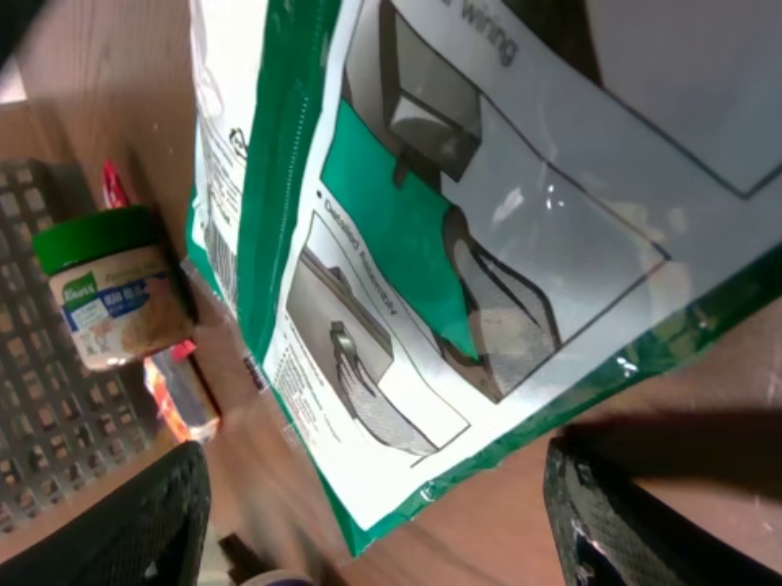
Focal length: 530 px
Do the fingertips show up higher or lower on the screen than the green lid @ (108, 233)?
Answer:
lower
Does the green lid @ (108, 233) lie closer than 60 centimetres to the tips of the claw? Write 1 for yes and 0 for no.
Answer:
1
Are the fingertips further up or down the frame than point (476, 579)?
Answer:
up
